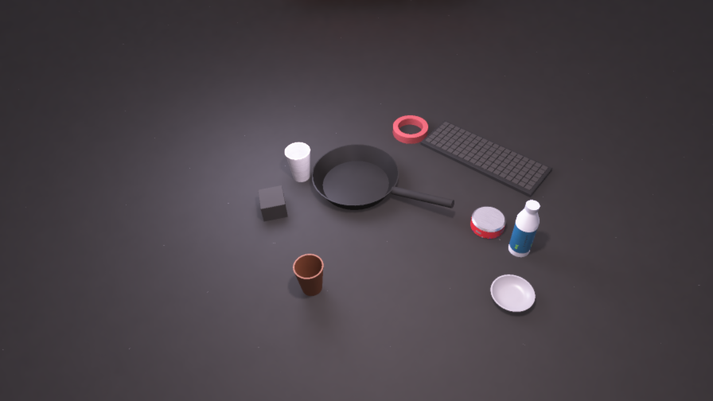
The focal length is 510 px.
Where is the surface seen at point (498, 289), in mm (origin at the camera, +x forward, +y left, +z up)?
(1189, -329, -205)

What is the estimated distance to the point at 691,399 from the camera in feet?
3.31

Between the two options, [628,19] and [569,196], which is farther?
[628,19]

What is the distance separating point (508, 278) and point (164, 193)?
0.95 metres

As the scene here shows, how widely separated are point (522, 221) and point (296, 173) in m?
0.62

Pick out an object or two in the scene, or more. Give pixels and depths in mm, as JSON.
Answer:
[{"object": "box", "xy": [272, 203], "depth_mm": 1340}, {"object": "pan", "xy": [362, 178], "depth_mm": 1455}, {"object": "keyboard", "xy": [487, 157], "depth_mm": 1473}, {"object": "bottle", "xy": [524, 230], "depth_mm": 1183}]

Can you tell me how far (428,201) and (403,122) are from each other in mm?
378

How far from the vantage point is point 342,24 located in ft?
6.75

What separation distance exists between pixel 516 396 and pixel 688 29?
1.65 m

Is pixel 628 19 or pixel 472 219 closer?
pixel 472 219

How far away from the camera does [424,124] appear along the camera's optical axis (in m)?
1.57

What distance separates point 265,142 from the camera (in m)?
1.58

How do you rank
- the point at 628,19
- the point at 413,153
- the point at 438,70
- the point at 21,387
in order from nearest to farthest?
the point at 21,387, the point at 413,153, the point at 438,70, the point at 628,19

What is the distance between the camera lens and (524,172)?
1.43 meters

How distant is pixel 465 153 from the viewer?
4.882 ft

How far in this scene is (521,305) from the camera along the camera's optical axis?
1.16 m

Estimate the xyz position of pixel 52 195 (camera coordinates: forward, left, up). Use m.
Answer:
(1.464, 0.867, 0.015)

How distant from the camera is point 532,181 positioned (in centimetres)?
140.7
